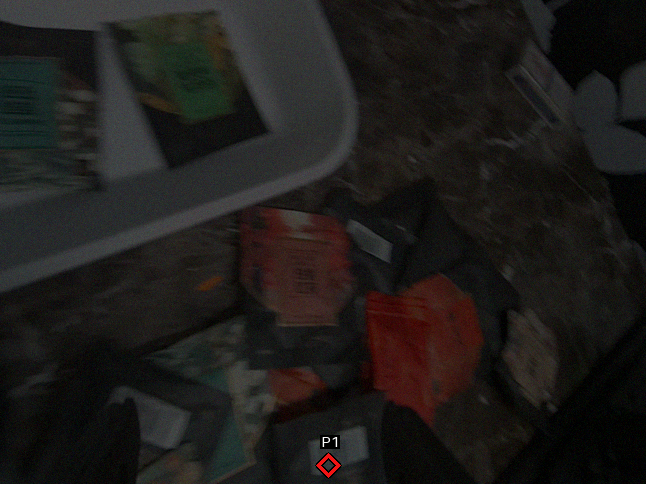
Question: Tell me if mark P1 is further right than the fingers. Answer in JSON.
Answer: {"answer": true}

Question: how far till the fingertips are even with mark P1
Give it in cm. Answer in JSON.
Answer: {"answer_cm": 6.6}

